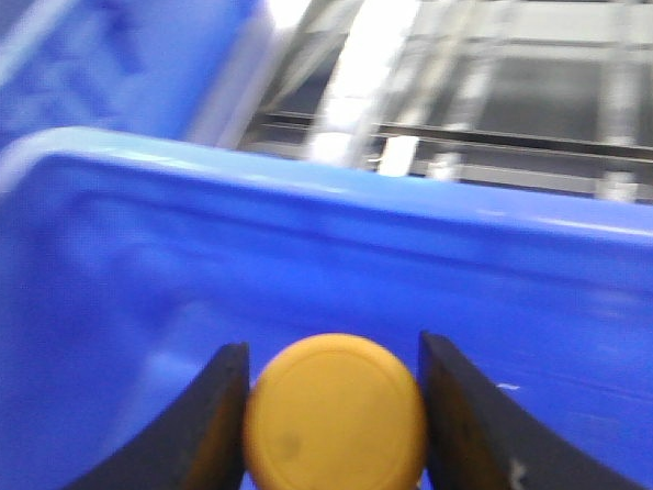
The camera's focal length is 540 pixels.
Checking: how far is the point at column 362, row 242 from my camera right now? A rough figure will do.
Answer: 202 millimeters.
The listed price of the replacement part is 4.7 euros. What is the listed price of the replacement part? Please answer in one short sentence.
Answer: The listed price is 4.7 euros.
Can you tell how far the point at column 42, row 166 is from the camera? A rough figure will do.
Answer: 229 millimeters.
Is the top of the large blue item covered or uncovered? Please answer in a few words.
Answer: It is uncovered.
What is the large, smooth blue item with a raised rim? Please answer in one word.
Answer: Bin
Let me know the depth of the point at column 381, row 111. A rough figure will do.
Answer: 425 millimeters.
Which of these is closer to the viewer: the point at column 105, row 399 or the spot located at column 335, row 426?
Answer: The spot located at column 335, row 426.
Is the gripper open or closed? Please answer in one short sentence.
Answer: The gripper is open.
